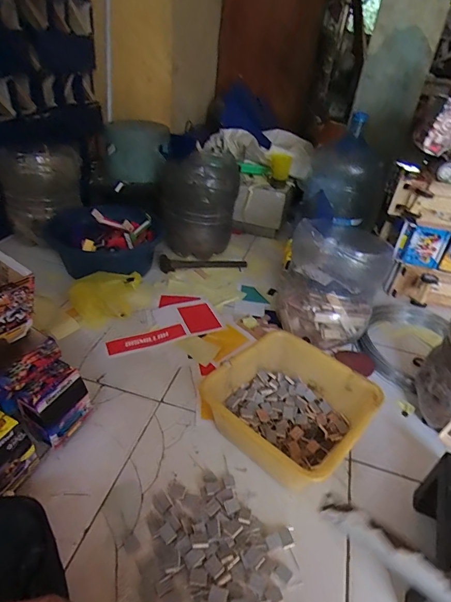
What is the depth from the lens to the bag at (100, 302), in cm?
105.7
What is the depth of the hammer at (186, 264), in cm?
128.4
